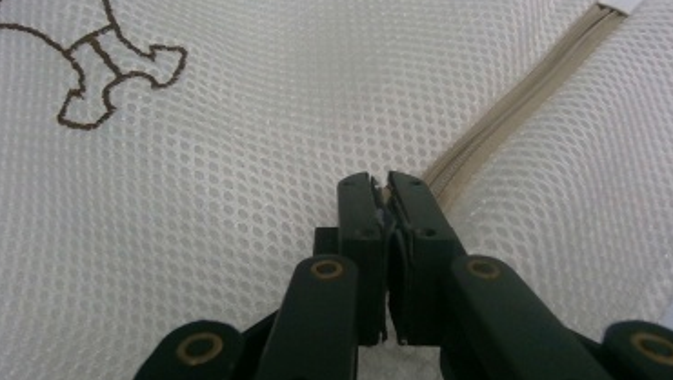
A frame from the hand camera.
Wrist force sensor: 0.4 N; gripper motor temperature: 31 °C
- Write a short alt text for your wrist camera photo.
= A black two-fingered gripper reaches over white mesh fabric with a beige zipper and a brown embroidered outline.
- What's the z-distance of the zipper @ 526,84 from the camera in millimeters? Number only.
= 137
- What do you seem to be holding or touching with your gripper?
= Apparently the end of the zipper
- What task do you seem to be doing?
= You seem to be opening or closing a zipper on a white mesh bag or cover.
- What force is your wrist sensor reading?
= 0.4 N
